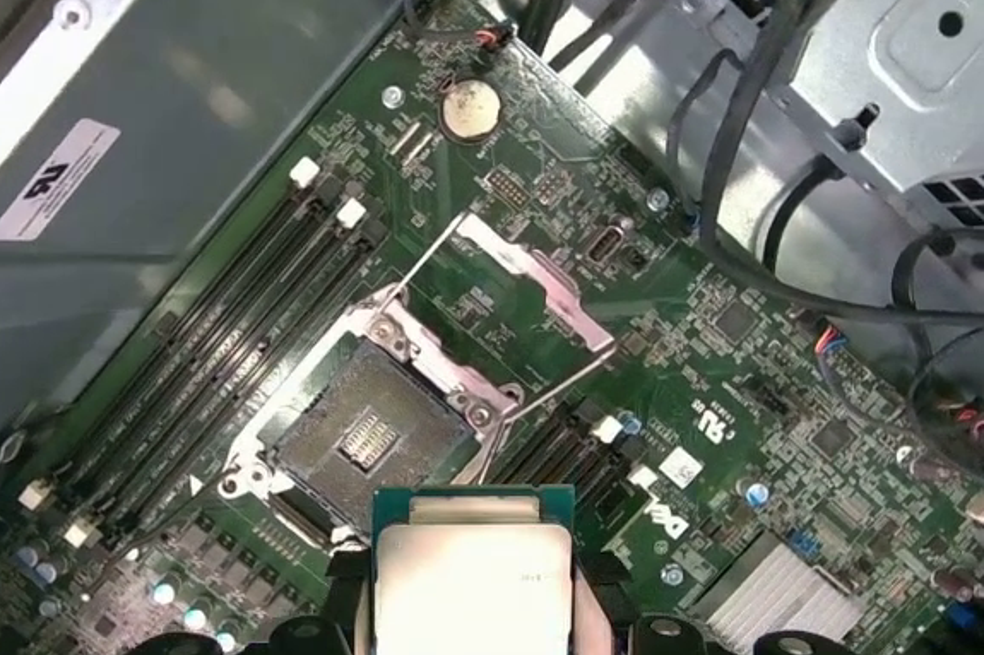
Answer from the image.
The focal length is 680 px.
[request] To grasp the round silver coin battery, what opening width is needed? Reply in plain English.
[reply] 21mm or so.
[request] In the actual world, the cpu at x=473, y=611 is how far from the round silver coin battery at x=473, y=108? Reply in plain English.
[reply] ~164mm
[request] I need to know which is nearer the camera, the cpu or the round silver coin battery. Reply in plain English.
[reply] The cpu, it seems.
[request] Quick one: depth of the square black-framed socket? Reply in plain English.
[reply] The depth is 251mm.
